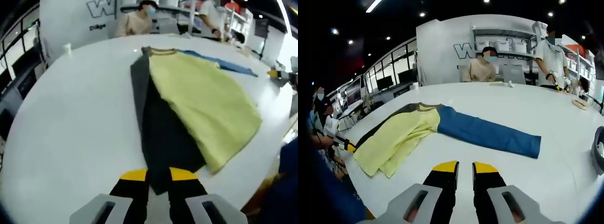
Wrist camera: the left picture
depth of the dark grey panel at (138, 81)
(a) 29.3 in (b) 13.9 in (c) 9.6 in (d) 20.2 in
(c)
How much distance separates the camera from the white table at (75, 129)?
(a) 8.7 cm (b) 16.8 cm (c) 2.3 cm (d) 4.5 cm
(b)
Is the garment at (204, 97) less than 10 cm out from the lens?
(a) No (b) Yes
(a)
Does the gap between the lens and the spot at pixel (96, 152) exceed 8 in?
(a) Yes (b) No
(b)
